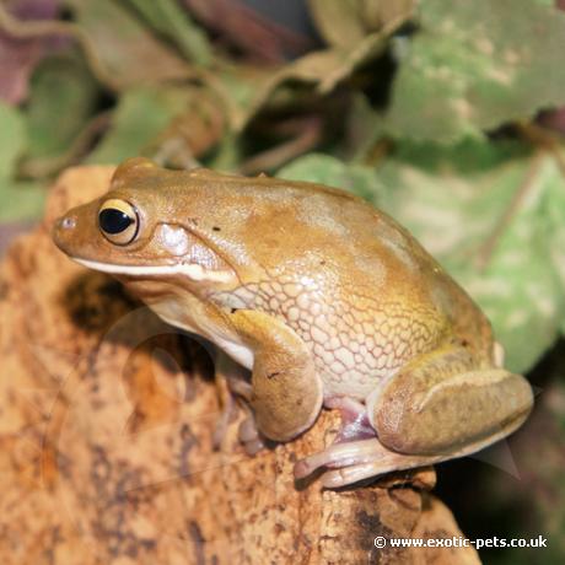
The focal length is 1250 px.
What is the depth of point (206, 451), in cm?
22.1
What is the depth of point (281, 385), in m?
0.197
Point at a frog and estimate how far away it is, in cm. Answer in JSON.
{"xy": [307, 316], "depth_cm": 20.0}
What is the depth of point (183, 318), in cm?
21.2
